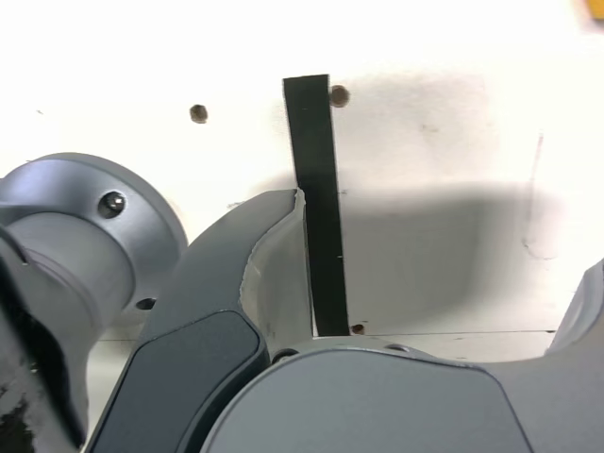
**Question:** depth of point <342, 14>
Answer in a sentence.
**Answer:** The camera depth at point <342, 14> is 14.6 cm.

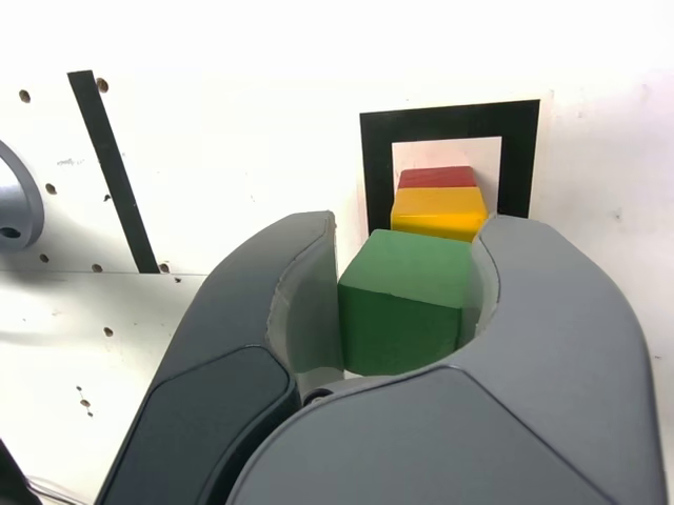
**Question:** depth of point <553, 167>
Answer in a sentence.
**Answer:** The camera depth at point <553, 167> is 23.0 cm.

